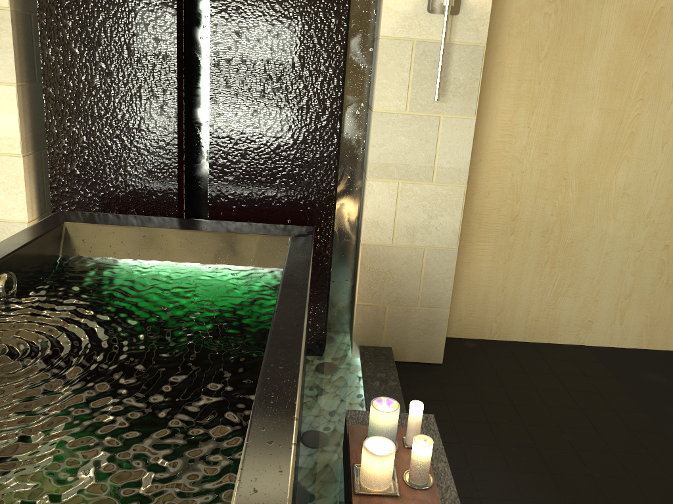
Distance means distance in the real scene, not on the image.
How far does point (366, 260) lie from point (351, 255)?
0.32 meters

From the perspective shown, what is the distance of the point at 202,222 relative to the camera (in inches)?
95.0

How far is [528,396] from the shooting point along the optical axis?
8.92ft

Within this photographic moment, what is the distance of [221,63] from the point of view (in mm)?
2534

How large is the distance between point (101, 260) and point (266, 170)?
2.73 feet

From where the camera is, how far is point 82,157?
264 centimetres

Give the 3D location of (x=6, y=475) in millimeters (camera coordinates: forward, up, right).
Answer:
(1083, -432, -612)

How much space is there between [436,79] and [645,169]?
134 centimetres

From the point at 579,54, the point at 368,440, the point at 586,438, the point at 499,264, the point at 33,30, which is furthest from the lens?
the point at 499,264

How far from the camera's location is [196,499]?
3.47ft

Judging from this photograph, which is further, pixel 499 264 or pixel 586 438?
pixel 499 264

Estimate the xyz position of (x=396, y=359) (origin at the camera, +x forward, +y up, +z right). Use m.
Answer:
(2.94, -0.59, 0.30)

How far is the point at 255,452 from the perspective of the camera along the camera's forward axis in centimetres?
101

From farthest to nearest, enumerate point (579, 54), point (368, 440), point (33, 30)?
point (579, 54)
point (33, 30)
point (368, 440)

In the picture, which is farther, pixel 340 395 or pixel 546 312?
pixel 546 312

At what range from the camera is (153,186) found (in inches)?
106

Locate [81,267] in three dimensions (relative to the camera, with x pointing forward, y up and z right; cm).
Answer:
(214, -9, -93)

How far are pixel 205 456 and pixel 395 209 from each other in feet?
5.71

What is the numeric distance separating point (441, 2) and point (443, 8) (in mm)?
25

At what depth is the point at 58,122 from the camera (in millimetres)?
2598

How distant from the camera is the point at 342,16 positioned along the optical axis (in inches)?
97.8

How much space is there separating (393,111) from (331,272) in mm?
955

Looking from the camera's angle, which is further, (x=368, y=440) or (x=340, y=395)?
(x=340, y=395)
